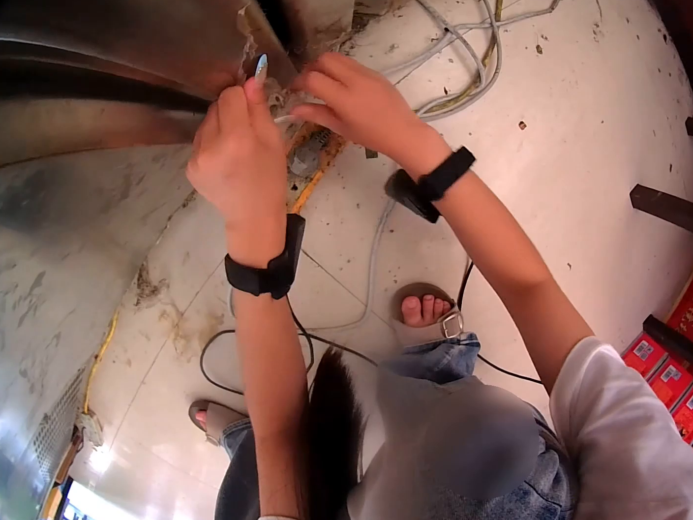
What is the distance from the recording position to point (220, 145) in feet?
0.549

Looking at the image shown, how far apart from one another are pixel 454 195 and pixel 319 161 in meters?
0.171

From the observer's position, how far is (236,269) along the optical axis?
0.238 meters

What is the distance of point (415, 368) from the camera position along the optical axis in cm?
36.6

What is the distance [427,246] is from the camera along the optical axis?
0.433 meters

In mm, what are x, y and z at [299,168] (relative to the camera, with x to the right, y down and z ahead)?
(-55, -104, 332)

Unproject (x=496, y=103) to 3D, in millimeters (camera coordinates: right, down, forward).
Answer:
(212, -232, 360)

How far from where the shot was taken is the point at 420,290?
434 millimetres

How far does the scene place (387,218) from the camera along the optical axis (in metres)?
0.414

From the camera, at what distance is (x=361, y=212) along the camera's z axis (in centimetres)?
41.2

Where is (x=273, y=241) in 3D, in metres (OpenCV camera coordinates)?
(-0.058, -0.015, 0.234)

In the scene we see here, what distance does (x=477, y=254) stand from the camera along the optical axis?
284 mm

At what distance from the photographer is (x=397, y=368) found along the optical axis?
14.42 inches
